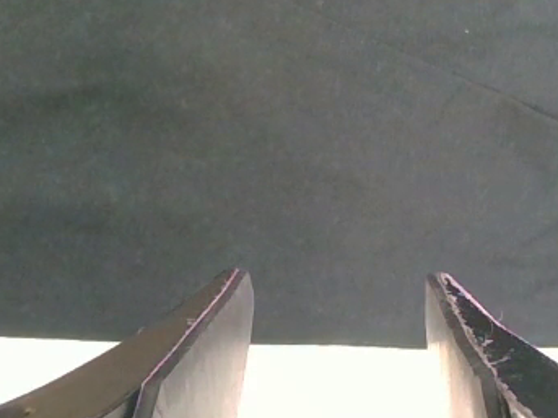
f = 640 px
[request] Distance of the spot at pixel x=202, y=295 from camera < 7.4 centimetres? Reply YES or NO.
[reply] NO
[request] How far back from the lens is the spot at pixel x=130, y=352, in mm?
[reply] 98 millimetres
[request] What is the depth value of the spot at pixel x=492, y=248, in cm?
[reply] 30.4 centimetres
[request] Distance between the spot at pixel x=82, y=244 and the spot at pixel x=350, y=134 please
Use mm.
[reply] 107 millimetres
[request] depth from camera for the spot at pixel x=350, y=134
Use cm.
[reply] 25.3 centimetres
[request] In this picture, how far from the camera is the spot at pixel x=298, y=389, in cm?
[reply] 27.1 centimetres
